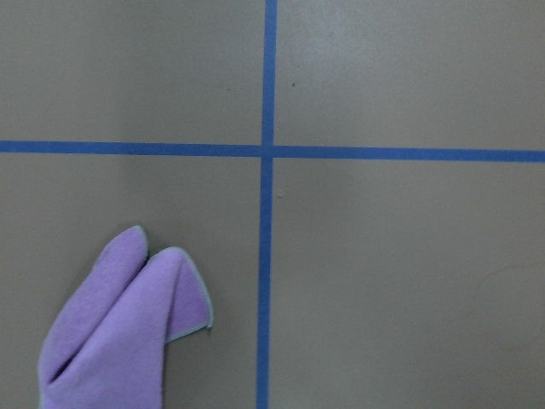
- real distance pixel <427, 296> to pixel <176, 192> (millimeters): 224
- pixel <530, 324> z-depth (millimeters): 323
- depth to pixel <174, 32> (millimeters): 333
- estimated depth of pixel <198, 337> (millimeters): 325
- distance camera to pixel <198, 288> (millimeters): 322
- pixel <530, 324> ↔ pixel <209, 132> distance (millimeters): 310
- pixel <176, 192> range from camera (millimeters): 329
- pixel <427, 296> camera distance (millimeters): 324
